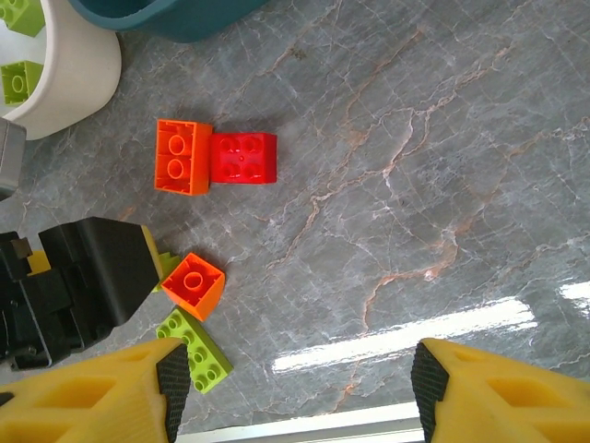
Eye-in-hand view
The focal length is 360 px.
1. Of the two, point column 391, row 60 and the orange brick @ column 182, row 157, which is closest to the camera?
point column 391, row 60
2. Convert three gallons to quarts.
Three gallons is equal to 12 quarts.
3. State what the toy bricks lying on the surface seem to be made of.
They seem to be made of hard plastic.
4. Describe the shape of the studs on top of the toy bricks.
Round, like short cylinders
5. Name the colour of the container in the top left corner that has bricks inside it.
White
